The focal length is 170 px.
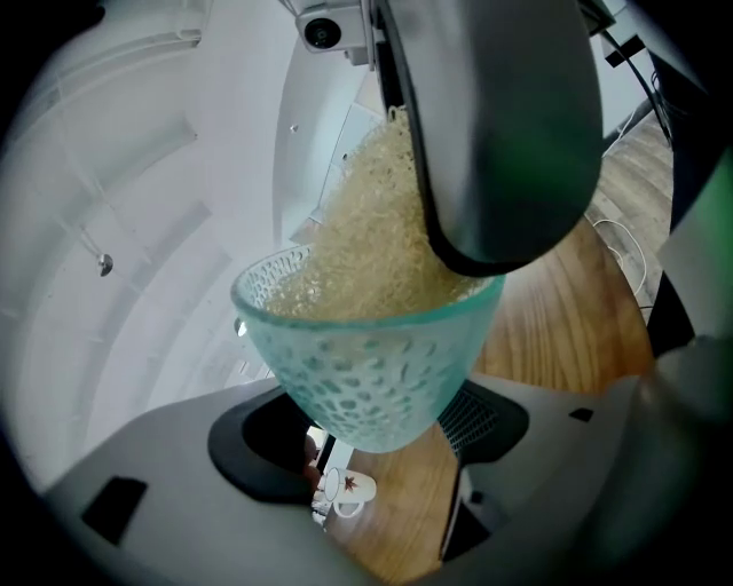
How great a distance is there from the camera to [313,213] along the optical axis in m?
4.118

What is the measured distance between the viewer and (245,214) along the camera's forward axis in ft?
7.086

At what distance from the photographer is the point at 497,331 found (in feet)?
0.819

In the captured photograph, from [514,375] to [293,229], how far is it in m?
4.219

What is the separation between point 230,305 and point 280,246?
219.7cm

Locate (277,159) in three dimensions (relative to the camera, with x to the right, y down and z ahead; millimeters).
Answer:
(-986, -1424, 1477)

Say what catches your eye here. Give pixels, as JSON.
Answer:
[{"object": "cup", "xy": [377, 367]}, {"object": "mug", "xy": [344, 490]}, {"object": "yellowish scrubbing sponge", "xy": [368, 239]}]

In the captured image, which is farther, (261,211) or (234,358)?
(234,358)

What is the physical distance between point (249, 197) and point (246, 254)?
155.8 cm

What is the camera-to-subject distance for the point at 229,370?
389.1 centimetres

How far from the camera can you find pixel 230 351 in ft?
12.589

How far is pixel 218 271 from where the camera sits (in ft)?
9.782

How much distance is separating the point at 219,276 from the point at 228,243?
787 millimetres

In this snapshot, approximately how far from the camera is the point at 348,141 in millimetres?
2800

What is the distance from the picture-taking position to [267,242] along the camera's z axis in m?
2.591

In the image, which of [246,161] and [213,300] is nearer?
[246,161]

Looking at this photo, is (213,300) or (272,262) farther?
(213,300)

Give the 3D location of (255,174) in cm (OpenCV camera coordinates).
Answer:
(-131.7, -136.2, 158.0)
